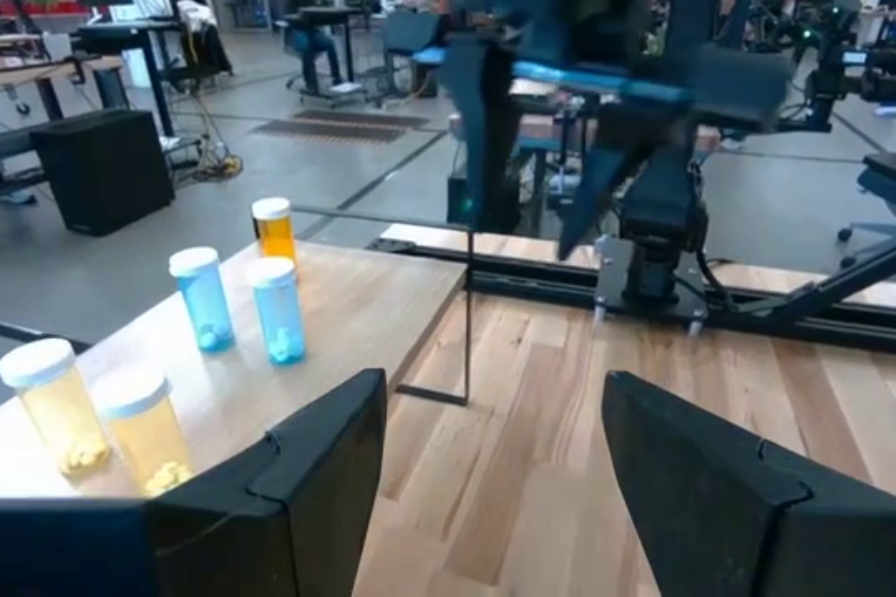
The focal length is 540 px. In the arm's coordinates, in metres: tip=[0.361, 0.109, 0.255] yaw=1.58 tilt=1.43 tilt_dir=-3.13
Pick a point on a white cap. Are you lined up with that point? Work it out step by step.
White cap: pixel (38, 362)
Spot straight below the gripper: below the picture
Offset right in the picture ≈ -0.189 m
Offset up in the picture ≈ 0.099 m
Picture right, in the arm's axes = (cos(yaw), sin(yaw)) = (cos(1.58), sin(1.58)) = (-0.009, 1.000)
Picture up, in the arm's axes = (-sin(yaw), cos(yaw)) = (-1.000, -0.009)
Move = offset right · picture right + offset up · picture up = -0.189 · (-0.009, 1.000) + 0.099 · (-1.000, -0.009) = (-0.097, -0.190) m
New position = tip + move = (0.361, 0.109) + (-0.097, -0.190) = (0.264, -0.081) m
Distance to move = √((-0.097)² + (-0.190)²) = 0.213 m
Lined up (within 0.02 m)? 0.213 ≥ 0.02, so no
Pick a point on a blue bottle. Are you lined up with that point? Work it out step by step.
Blue bottle: pixel (196, 262)
Spot straight below the gripper: below the picture
Offset right in the picture ≈ -0.162 m
Offset up in the picture ≈ 0.197 m
Picture right, in the arm's axes = (cos(yaw), sin(yaw)) = (cos(1.58), sin(1.58)) = (-0.009, 1.000)
Picture up, in the arm's axes = (-sin(yaw), cos(yaw)) = (-1.000, -0.009)
Move = offset right · picture right + offset up · picture up = -0.162 · (-0.009, 1.000) + 0.197 · (-1.000, -0.009) = (-0.196, -0.164) m
New position = tip + move = (0.361, 0.109) + (-0.196, -0.164) = (0.165, -0.055) m
Distance to move = √((-0.196)² + (-0.164)²) = 0.256 m
Lined up (within 0.02 m)? 0.256 ≥ 0.02, so no
